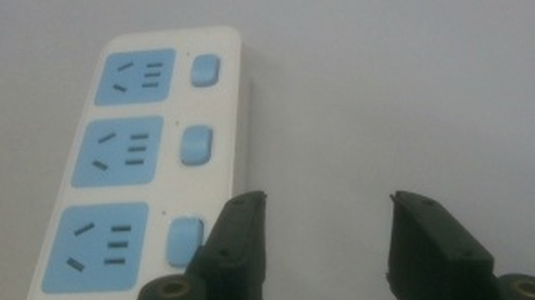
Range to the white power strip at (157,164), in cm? ~15.3 cm
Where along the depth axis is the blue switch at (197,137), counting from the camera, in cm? ~15.4 cm
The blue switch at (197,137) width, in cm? ~1.2 cm
